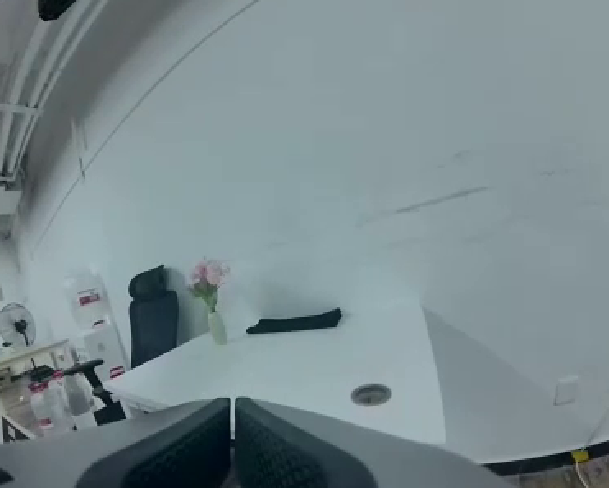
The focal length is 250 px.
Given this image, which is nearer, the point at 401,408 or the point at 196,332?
the point at 401,408

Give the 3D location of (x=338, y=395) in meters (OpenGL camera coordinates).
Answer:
(0.070, -0.254, -0.386)

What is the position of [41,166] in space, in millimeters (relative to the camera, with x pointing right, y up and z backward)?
(-2774, 1008, -1759)

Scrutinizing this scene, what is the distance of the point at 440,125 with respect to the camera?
0.720 meters

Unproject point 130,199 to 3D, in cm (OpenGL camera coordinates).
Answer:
(-98.0, 29.1, -120.8)

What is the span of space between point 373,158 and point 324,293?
47.1 cm

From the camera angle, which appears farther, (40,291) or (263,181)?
(40,291)

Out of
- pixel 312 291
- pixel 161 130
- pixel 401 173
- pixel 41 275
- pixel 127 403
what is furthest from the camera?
pixel 41 275

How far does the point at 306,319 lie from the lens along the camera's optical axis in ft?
2.855

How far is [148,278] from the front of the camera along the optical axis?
1.100 meters

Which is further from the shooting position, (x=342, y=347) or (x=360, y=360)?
(x=342, y=347)

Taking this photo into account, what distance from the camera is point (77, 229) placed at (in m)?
1.495

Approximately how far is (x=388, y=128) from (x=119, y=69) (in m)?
1.669

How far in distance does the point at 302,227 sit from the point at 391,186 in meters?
0.317

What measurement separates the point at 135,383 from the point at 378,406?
0.637 meters

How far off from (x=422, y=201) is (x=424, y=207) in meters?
0.020

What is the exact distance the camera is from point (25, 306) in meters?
2.648

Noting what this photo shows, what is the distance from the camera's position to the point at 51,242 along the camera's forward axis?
5.775 ft

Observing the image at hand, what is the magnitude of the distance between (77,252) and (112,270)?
634mm

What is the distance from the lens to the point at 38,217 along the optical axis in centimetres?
188.7

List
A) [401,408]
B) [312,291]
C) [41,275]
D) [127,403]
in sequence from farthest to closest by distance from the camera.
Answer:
[41,275] → [312,291] → [127,403] → [401,408]

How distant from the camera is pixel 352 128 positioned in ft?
2.654

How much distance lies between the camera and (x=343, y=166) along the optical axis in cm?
82.9
